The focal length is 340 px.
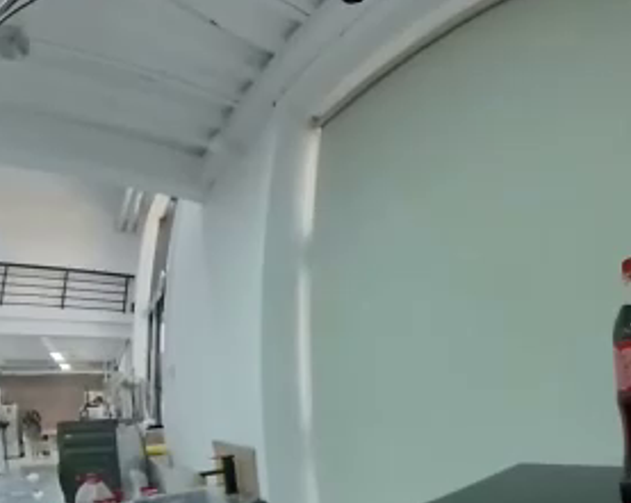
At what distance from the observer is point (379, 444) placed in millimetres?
986

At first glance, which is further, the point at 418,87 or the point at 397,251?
the point at 418,87

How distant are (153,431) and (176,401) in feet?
2.243

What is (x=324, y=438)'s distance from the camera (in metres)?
1.242

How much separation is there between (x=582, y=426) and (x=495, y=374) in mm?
252

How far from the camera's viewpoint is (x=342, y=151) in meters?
1.612

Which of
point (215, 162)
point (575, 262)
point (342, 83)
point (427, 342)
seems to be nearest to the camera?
point (575, 262)

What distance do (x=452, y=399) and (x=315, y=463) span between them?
0.756 m

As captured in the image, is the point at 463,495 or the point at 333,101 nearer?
the point at 463,495

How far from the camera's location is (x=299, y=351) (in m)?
1.452

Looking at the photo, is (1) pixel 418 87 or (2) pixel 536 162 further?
(1) pixel 418 87

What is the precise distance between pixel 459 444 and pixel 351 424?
0.467 metres

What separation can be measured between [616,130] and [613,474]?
776mm

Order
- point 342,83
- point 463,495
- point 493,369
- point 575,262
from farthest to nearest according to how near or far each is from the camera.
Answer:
point 342,83, point 493,369, point 575,262, point 463,495

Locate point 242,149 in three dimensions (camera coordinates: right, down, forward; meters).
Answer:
(-0.439, -0.603, 2.267)

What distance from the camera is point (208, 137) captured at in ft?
8.539

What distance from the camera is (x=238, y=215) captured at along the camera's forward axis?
196.3cm

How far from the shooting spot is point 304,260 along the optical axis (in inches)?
63.75

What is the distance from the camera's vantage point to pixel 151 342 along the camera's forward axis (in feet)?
18.047

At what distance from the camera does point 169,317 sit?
125.46 inches

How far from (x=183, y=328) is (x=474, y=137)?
7.574 feet

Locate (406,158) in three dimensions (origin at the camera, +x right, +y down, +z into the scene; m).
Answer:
(0.293, -0.333, 1.232)

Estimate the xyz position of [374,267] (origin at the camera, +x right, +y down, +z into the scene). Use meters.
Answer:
(0.196, 0.050, 1.213)
